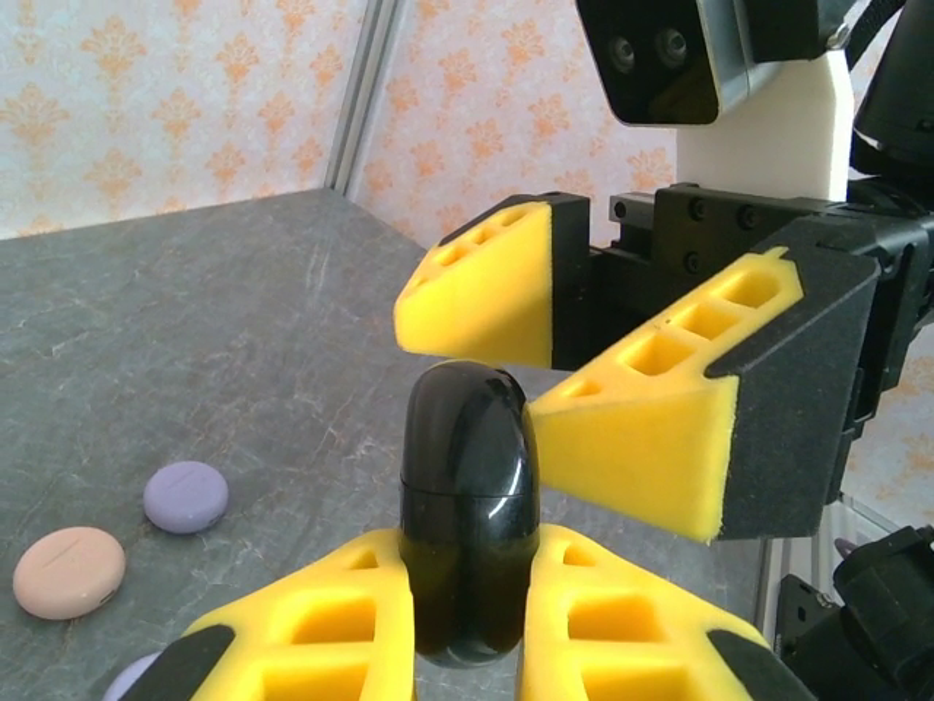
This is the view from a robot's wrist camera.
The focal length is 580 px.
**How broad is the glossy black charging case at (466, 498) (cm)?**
1.9

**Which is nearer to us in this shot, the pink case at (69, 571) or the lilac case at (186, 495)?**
pink case

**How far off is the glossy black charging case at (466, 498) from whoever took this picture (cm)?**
7.5

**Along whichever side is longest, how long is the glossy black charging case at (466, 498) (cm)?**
4.3

